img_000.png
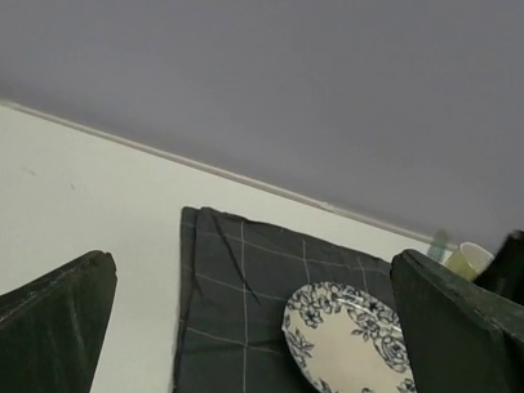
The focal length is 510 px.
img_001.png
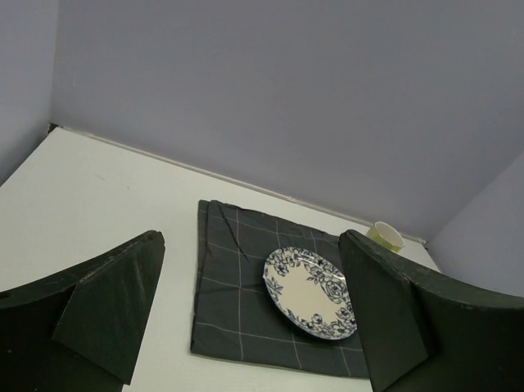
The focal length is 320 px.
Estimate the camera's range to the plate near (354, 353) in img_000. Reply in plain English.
Maybe 62.2 centimetres.
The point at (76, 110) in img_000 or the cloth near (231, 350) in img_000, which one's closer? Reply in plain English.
The cloth near (231, 350) in img_000 is closer to the camera.
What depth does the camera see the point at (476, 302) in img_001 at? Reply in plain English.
About 6.4 centimetres.
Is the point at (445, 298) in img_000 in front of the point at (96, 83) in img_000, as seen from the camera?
Yes.
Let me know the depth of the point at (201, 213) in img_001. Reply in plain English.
Roughly 68.0 centimetres from the viewpoint.
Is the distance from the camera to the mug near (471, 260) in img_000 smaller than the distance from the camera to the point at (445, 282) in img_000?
No.
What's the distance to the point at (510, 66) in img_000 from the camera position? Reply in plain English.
The camera is 78.6 centimetres from the point at (510, 66) in img_000.
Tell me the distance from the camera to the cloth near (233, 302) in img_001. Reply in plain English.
53.5 centimetres from the camera.
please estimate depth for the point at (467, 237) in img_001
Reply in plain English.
I'd estimate 98.8 centimetres.
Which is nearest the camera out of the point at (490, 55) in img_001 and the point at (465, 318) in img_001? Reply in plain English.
The point at (465, 318) in img_001 is nearer.
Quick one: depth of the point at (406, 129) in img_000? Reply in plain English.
About 84.0 centimetres from the camera.
